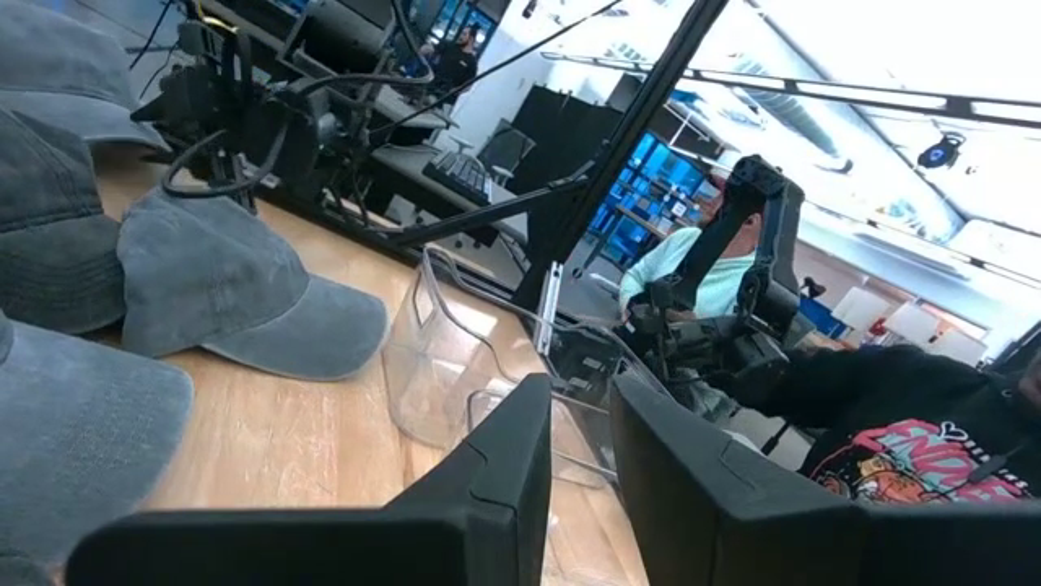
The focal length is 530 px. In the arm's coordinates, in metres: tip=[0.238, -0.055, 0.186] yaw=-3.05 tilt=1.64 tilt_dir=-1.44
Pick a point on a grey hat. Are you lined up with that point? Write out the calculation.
Grey hat: at (95, 401)
Spot straight below the gripper: below the image
Error right in the image ≈ -0.145 m
Error up in the image ≈ 0.115 m
Image right, in the arm's axes = (cos(yaw), sin(yaw)) = (cos(-3.05), sin(-3.05)) = (-0.996, -0.091)
Image up, in the arm's axes = (-sin(yaw), cos(yaw)) = (0.091, -0.996)
Move = error right × image right + error up × image up = -0.145 × (-0.996, -0.091) + 0.115 × (0.091, -0.996) = (0.155, -0.101) m
Target = tip + move = (0.238, -0.055) + (0.155, -0.101) = (0.393, -0.156) m
Distance to move = √(0.155² + (-0.101)²) = 0.185 m
Lined up (within 0.02 m)? 0.185 ≥ 0.02, so no
